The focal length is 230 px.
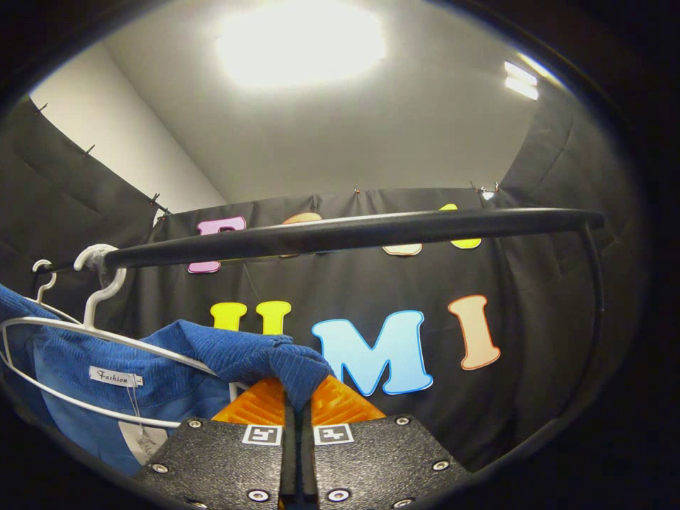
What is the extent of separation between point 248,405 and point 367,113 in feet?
7.114

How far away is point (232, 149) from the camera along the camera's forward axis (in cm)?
188.7

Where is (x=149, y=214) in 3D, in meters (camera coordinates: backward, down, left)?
(-0.946, -0.285, 1.076)

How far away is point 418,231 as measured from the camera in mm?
107

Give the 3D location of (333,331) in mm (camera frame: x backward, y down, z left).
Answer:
(-647, 261, 11)

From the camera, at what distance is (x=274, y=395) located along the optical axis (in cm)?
8.7

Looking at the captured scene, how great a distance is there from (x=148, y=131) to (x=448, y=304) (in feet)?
8.751

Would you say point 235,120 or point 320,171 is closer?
point 235,120

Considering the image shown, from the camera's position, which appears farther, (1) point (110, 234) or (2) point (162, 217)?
(2) point (162, 217)

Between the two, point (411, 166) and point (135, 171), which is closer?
point (135, 171)

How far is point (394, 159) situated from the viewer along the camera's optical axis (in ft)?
7.032

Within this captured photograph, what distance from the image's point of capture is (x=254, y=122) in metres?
1.629

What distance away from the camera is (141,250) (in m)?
0.114

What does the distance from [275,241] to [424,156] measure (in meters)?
2.502

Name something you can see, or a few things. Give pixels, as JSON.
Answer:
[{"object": "loaded hanger", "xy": [91, 316]}]

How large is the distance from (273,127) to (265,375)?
220.0 cm

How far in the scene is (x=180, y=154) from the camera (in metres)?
1.744

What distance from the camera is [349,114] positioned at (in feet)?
5.364
